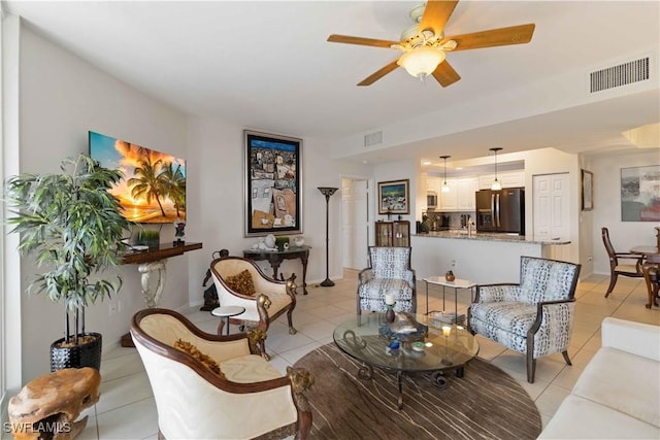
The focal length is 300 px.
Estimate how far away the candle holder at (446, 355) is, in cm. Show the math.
Edge pixels: (447, 325), (447, 365)
Real span ≈ 30.7 cm
Span in the image = 365 − 325 = 40 px
Distance = focal length × real span ÷ span in the image = 300 × 30.7 ÷ 40 = 230.2 cm
